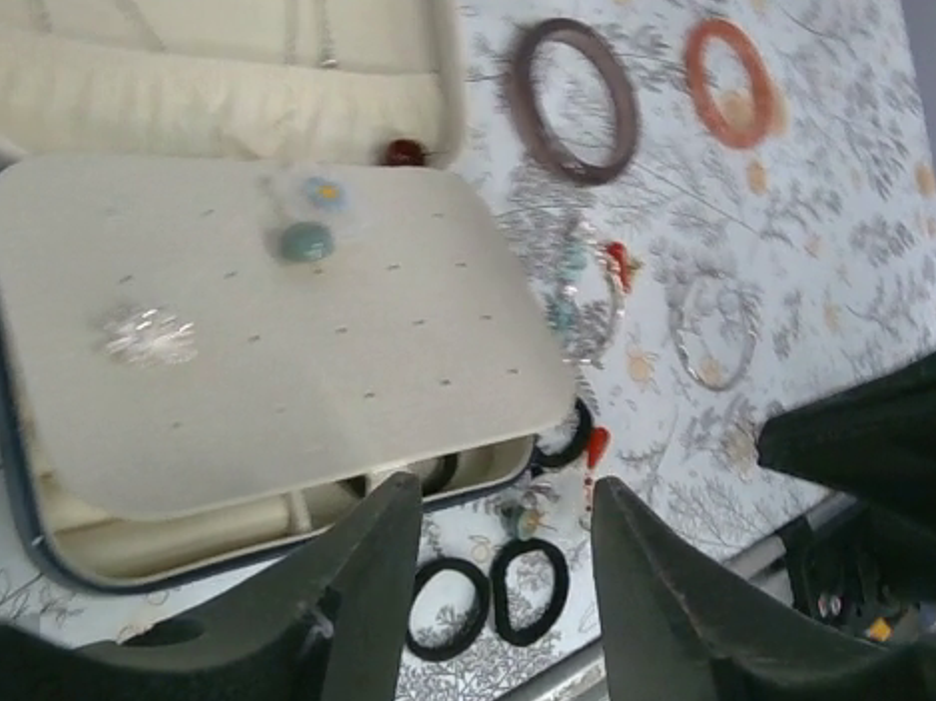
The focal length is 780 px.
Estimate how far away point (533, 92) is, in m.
0.343
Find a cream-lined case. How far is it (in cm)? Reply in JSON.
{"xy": [184, 64], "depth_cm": 22.6}
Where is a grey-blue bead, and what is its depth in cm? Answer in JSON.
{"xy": [304, 240], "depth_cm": 21.5}
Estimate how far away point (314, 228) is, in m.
0.218
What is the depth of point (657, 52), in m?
0.410
